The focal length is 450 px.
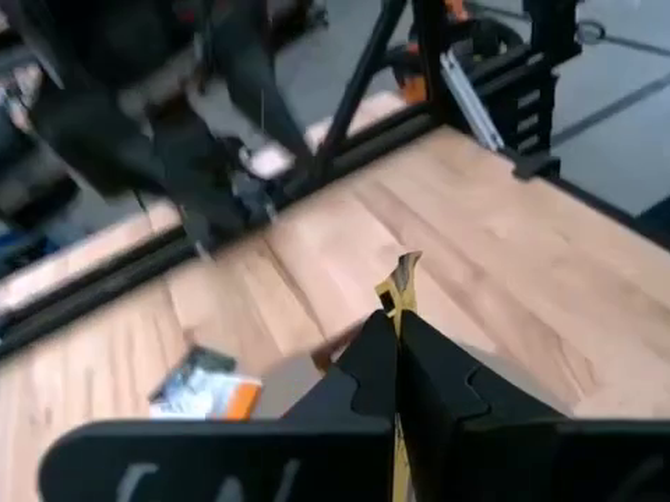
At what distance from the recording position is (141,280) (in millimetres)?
625

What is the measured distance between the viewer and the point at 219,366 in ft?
1.59

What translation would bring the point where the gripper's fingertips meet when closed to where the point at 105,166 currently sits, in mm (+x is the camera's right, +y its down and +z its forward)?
(-111, -56, 85)

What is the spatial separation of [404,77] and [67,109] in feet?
5.93

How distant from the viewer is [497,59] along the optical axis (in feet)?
2.50

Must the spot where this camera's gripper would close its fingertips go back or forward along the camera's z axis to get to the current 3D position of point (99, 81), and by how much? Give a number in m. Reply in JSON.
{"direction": "forward", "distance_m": 0.087}

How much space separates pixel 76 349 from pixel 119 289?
90 millimetres

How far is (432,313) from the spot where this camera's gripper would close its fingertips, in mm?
367

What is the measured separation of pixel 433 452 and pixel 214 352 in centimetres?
46.5

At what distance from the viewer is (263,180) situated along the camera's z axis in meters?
0.68

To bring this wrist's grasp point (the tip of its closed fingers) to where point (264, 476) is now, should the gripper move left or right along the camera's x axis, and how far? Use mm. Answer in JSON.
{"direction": "left", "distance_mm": 20}

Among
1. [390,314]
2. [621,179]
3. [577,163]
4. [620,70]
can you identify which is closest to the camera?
[390,314]

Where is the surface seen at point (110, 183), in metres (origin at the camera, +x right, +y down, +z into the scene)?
(-0.098, -0.030, 0.203)

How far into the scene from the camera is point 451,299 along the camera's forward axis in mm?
467

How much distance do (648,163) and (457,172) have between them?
1.49 meters

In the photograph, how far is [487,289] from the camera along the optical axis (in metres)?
0.46

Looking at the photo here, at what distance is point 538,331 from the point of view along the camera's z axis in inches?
16.30

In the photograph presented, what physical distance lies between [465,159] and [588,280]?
0.847 ft

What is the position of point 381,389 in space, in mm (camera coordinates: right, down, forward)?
(7, 21, 66)

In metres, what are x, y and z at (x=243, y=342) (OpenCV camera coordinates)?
(-0.101, 0.102, 0.506)

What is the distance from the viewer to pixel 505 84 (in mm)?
707

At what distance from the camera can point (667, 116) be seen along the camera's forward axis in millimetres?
1830

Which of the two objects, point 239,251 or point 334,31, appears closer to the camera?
point 239,251

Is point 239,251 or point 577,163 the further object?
point 577,163

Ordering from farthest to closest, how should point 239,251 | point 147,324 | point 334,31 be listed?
point 334,31, point 239,251, point 147,324

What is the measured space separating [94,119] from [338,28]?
387.0 centimetres

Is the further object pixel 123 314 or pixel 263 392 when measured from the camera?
pixel 123 314
